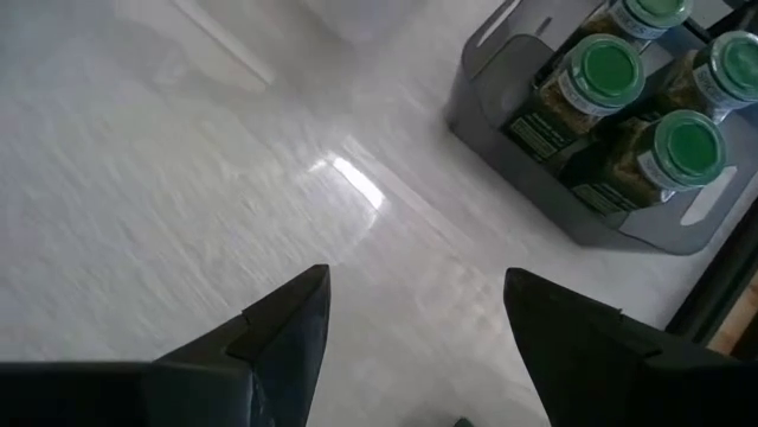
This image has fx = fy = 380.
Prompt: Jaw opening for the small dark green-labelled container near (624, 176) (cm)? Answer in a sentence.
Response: The breadth of the small dark green-labelled container near (624, 176) is about 5.2 centimeters.

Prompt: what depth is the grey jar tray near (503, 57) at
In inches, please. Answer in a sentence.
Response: In this image, the depth of the grey jar tray near (503, 57) is roughly 13.1 inches.

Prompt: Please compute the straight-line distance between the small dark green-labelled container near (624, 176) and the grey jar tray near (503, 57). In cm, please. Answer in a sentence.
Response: distance from the small dark green-labelled container near (624, 176) to the grey jar tray near (503, 57) is roughly 15.8 centimeters

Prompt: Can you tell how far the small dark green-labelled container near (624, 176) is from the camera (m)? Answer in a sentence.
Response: Relative to the camera, the small dark green-labelled container near (624, 176) sits at a depth of 0.233 meters.

